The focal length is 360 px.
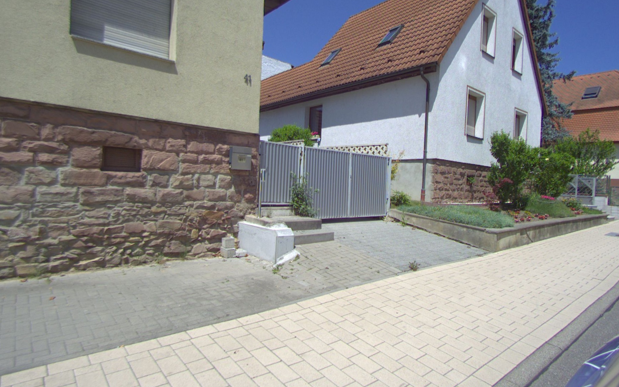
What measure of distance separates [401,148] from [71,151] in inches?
343

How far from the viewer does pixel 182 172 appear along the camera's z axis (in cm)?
546

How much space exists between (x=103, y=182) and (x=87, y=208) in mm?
373

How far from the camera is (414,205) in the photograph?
29.4ft

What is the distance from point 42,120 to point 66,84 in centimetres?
51

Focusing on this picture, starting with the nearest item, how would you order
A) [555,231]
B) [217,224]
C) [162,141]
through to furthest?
1. [162,141]
2. [217,224]
3. [555,231]

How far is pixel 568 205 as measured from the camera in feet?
40.2

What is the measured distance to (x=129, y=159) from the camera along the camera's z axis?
5087mm

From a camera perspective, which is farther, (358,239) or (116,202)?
(358,239)

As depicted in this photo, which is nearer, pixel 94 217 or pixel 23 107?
pixel 23 107

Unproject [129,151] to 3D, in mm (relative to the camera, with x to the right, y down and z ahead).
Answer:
(-2589, -575, 5094)

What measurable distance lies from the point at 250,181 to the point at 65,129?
2.76 metres

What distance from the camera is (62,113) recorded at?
4.43 metres

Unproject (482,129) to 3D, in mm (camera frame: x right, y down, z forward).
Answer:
(5763, -2040, 11805)

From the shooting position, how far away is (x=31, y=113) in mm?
4238

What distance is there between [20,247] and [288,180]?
4067 millimetres

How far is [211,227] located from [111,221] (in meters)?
1.47

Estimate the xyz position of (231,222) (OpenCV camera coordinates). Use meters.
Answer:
(-1.32, 0.47, 6.06)

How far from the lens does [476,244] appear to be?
23.8ft

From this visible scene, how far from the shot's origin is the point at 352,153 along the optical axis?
799 centimetres

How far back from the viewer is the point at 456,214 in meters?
7.70

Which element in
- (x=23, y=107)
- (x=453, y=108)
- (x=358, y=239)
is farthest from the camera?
(x=453, y=108)

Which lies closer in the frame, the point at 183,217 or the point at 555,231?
the point at 183,217
